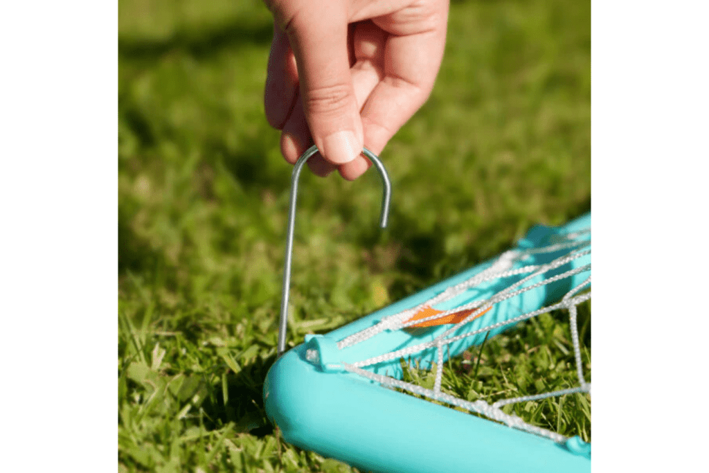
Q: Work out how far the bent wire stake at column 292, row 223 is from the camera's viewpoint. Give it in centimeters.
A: I'd estimate 43.6 cm.
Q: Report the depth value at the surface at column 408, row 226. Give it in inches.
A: Roughly 25.4 in from the viewpoint.
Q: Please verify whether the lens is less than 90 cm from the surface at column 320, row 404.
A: yes
